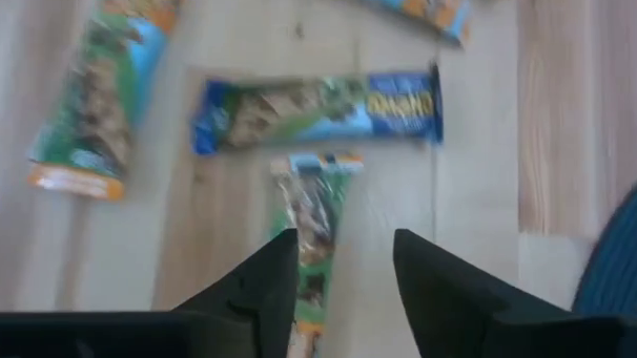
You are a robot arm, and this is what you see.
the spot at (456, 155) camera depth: 0.180 m
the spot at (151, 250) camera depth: 0.161 m
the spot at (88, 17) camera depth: 0.178 m
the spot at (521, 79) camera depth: 0.190 m
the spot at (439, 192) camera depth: 0.176 m
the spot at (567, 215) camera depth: 0.179 m
